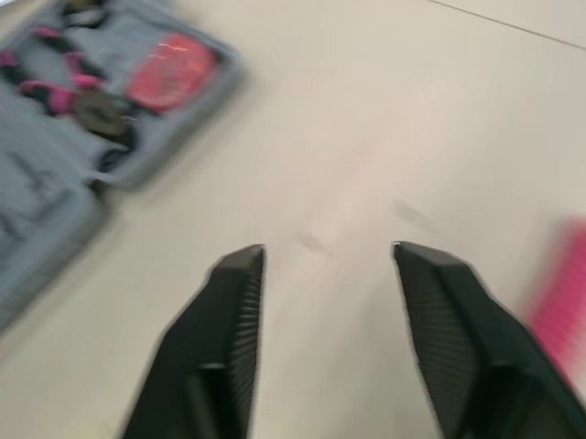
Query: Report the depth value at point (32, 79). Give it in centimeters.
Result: 28 cm
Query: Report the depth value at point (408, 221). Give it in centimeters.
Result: 19 cm
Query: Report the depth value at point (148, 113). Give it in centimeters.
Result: 24 cm
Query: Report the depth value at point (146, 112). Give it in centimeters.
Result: 24 cm
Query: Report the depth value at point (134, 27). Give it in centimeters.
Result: 30 cm
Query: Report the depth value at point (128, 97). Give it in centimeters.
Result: 25 cm
